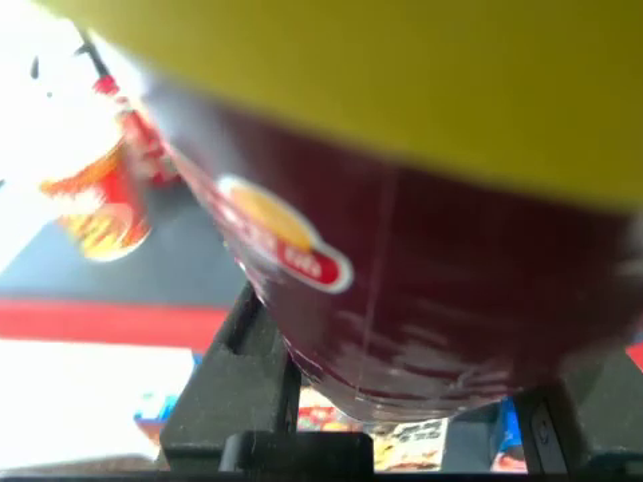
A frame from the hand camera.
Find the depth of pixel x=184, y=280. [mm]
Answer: About 413 mm.
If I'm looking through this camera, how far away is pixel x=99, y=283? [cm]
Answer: Depth: 42.2 cm.
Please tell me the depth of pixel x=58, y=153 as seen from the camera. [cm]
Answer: The depth is 38.0 cm.
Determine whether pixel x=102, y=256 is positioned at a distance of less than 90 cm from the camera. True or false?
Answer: True
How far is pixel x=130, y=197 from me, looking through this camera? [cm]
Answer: About 42.2 cm.
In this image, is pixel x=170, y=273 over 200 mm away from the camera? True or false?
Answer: True
